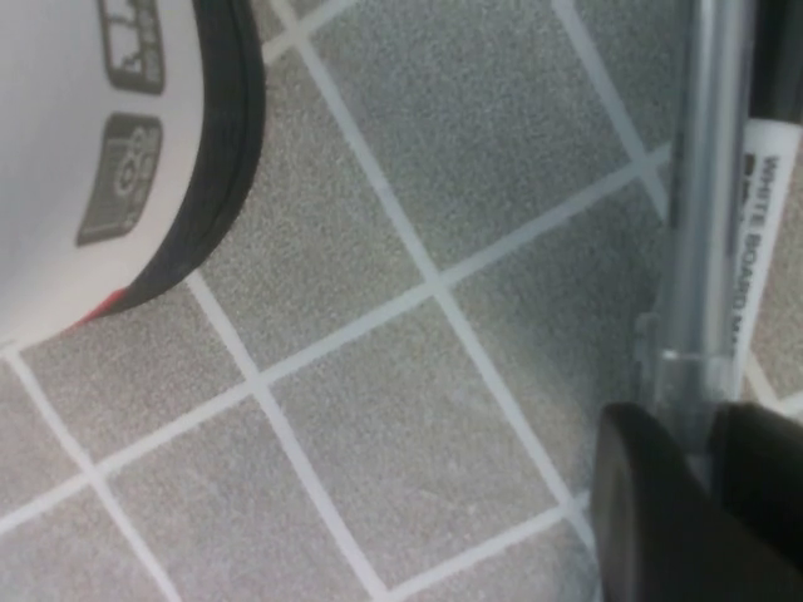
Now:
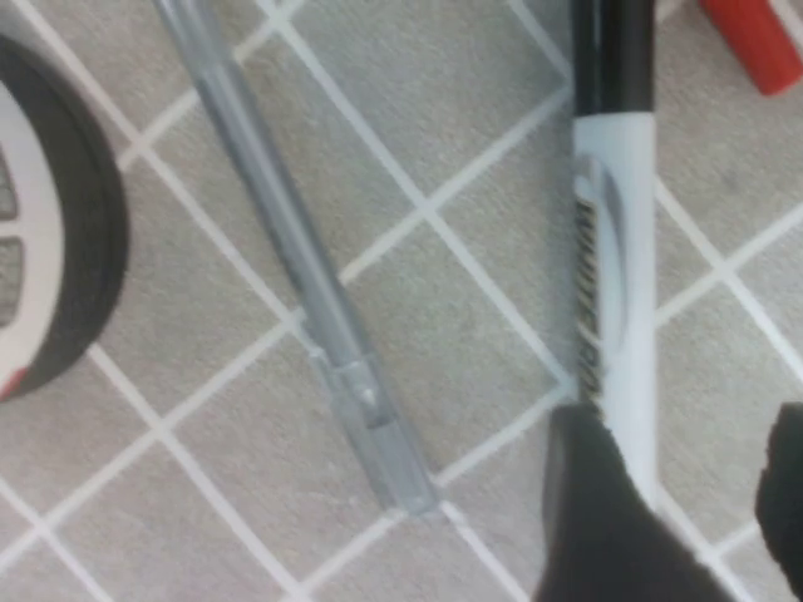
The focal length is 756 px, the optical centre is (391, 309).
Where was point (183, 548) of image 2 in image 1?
[258, 526]
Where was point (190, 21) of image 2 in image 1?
out of view
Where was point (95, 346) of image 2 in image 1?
[196, 274]
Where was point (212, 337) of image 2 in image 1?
[339, 286]
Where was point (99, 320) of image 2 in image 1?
[209, 243]
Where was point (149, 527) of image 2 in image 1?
[223, 495]
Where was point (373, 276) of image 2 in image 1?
[553, 245]
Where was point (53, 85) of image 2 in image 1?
out of view
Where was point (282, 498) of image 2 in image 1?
[387, 490]
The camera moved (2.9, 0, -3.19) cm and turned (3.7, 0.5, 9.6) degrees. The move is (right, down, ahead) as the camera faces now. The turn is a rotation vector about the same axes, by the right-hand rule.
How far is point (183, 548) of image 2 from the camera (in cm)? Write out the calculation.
Same point in image 1: (258, 526)
Lens distortion: small
With the camera's turn undone = (258, 526) rotated by (-3.7, -0.5, -9.6) degrees = (291, 600)
Disparity in x = 291 - 183 = 108 px
Pixels from centre = 291 - 391 = -100 px
Depth = (focal length · move right - pixels from centre · move ahead) / disparity = (756 · 2.9 - (-100) · (-3.19)) / 108 = (2192.4 - 319) / 108 = 1873.4 / 108 = 17.3 cm
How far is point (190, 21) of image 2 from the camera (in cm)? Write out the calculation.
Same point in image 1: out of view, so can't triangulate
Depth ≈ 15.8 cm
